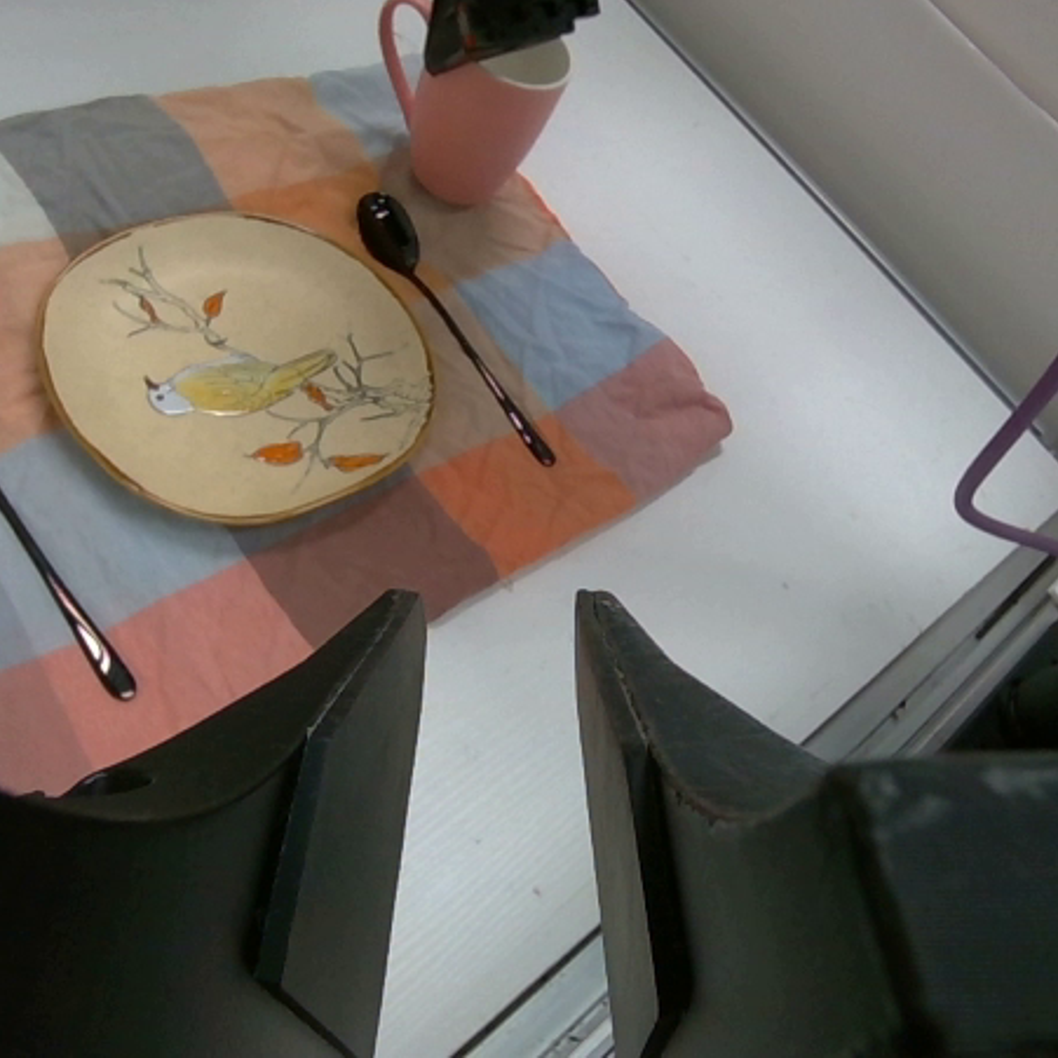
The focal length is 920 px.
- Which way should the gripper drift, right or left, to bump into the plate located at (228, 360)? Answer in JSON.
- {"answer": "left"}
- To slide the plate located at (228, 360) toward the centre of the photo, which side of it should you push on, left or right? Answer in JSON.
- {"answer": "left"}
